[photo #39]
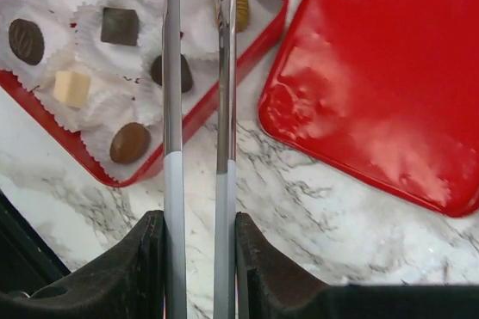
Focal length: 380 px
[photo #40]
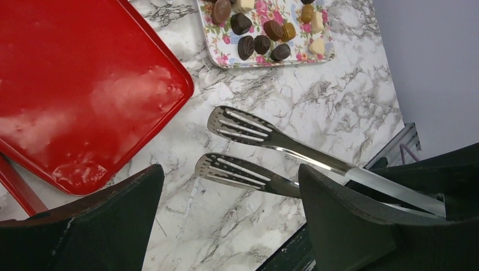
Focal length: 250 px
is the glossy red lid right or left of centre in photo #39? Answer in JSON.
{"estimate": "right"}
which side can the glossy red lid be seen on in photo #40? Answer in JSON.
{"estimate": "left"}
